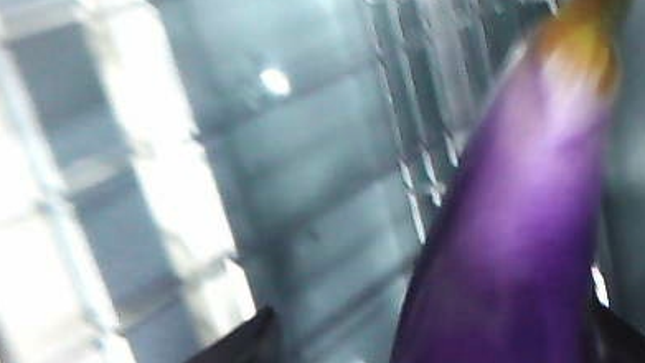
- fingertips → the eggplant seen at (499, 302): 19 mm.
